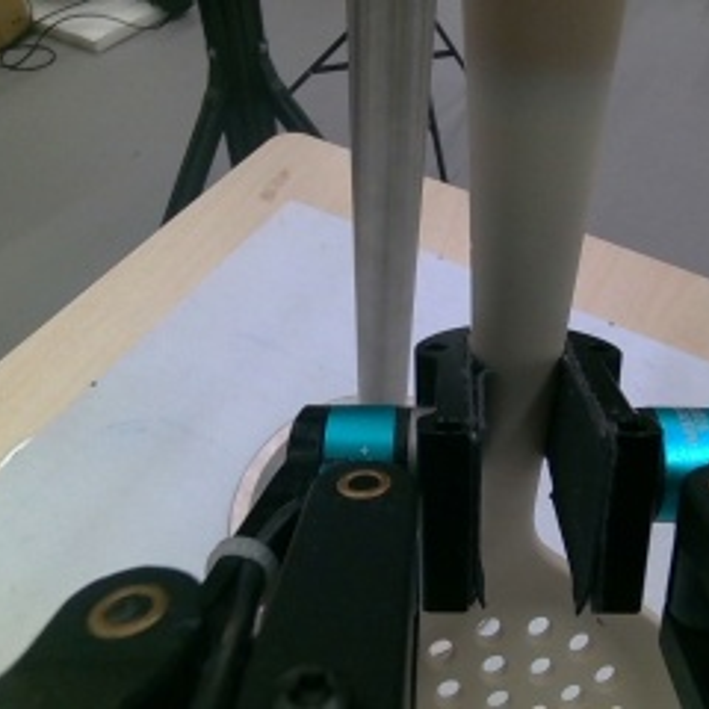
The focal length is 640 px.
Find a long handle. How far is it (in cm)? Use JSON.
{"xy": [382, 273], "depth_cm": 18.2}
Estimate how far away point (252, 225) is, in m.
0.481
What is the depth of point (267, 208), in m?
0.496
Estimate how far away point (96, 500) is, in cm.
32.0
